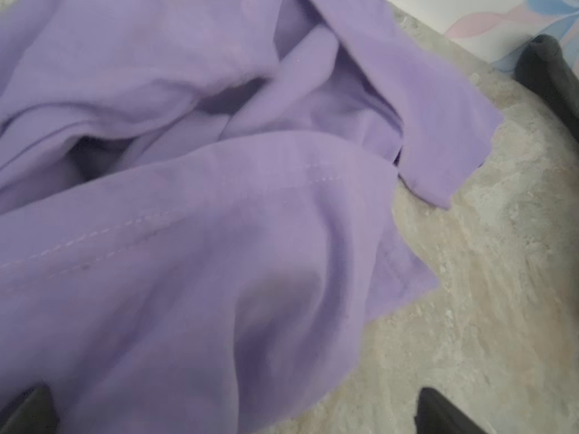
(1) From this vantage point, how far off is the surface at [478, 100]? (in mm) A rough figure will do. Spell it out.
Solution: two hundred ninety-nine millimetres
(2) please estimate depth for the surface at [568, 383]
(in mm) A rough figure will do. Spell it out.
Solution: two hundred sixty-six millimetres
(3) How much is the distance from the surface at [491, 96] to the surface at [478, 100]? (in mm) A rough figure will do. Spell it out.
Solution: ninety-two millimetres
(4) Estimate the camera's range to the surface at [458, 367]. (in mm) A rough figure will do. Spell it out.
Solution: two hundred twenty-two millimetres
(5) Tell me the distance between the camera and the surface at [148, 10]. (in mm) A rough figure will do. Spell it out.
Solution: one hundred forty millimetres
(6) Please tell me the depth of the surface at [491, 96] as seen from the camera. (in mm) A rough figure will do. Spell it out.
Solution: three hundred seventy-five millimetres
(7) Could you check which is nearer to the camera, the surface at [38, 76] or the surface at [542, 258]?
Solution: the surface at [38, 76]
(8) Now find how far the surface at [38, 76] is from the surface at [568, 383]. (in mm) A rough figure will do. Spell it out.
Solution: three hundred twenty-three millimetres
